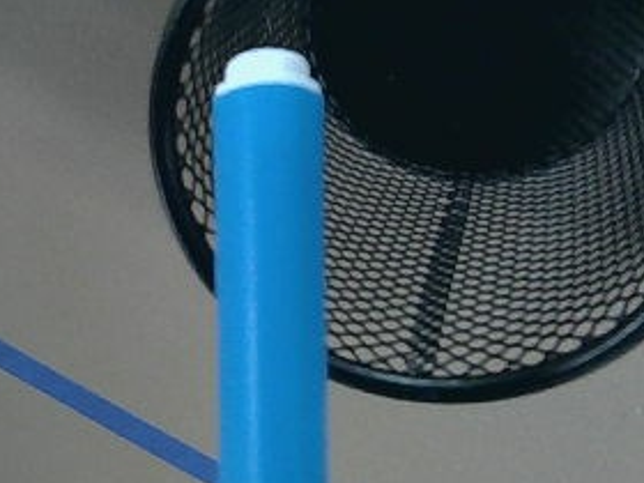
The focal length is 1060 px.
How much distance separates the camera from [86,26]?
0.902 feet

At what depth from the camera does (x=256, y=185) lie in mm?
135

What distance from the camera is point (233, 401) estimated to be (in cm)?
13.8

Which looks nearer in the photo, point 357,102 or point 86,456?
point 357,102

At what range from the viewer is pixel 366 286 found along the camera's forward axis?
0.690 ft

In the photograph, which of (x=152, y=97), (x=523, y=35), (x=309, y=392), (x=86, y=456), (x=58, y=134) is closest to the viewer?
(x=309, y=392)

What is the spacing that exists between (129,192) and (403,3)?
3.57 inches

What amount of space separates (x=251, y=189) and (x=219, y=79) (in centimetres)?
6.6

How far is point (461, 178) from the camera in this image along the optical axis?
26.8 centimetres

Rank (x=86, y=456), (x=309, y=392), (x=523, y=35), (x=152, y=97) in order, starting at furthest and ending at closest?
(x=86, y=456) > (x=523, y=35) > (x=152, y=97) > (x=309, y=392)

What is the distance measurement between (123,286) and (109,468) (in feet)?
0.22

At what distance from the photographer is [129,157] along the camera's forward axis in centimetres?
28.8

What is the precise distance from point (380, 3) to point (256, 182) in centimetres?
13.3

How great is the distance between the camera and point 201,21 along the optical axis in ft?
0.57

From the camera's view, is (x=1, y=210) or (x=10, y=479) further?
(x=10, y=479)

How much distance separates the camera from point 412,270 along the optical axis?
21.9cm

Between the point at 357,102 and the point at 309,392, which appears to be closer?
the point at 309,392

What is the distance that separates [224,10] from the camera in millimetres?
185

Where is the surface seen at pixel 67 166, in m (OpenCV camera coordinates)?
(-0.071, -0.021, 0.292)

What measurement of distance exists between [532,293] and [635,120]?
55 millimetres

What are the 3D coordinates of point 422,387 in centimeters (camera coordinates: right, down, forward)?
(1.7, 2.5, 18.4)

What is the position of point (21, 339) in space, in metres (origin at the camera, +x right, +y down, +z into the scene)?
(-0.093, 0.030, 0.320)

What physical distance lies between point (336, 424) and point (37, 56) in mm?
133
